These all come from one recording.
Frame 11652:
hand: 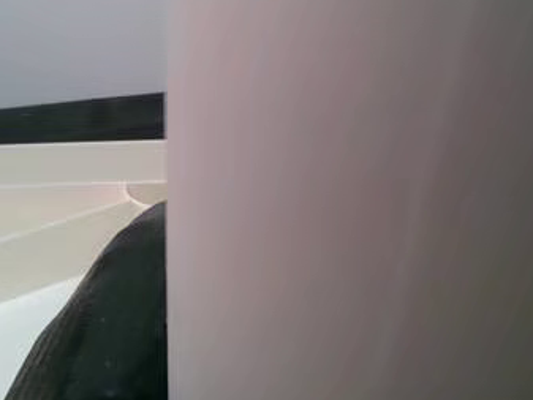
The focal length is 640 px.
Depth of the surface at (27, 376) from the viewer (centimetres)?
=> 6.4
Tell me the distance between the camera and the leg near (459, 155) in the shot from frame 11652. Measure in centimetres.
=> 5.1
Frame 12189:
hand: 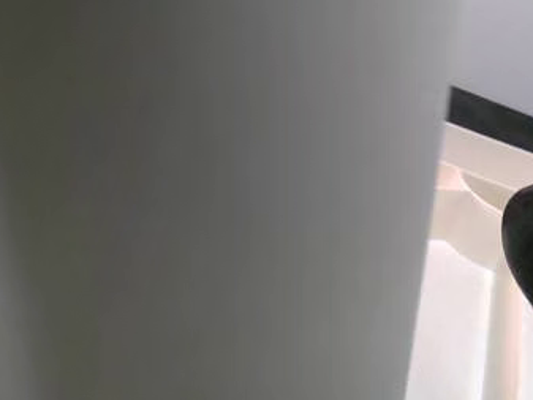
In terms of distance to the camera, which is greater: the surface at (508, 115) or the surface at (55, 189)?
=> surface at (508, 115)
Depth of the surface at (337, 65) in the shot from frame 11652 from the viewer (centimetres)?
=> 4.9
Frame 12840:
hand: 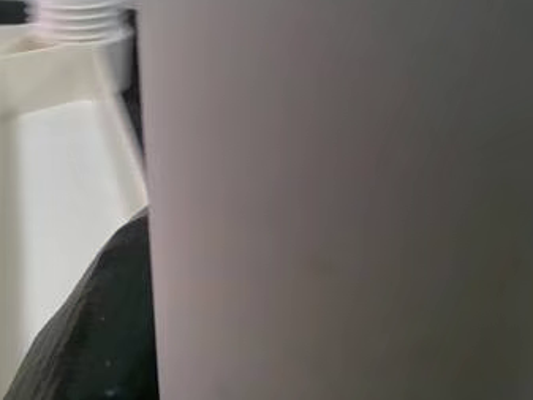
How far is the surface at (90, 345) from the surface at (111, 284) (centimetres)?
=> 0.7
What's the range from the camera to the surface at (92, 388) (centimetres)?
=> 5.8
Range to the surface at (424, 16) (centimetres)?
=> 4.3
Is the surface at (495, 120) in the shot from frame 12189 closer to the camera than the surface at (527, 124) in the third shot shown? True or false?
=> false
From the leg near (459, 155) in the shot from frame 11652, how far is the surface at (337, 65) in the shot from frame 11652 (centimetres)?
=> 1.2
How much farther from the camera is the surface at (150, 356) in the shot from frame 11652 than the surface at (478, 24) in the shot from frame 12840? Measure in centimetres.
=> 2.0
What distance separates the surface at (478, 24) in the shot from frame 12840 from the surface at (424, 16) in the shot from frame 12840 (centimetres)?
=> 0.4
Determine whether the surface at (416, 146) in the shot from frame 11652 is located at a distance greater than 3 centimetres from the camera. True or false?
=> true
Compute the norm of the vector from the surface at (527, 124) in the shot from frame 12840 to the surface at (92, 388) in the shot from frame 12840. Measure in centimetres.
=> 4.3
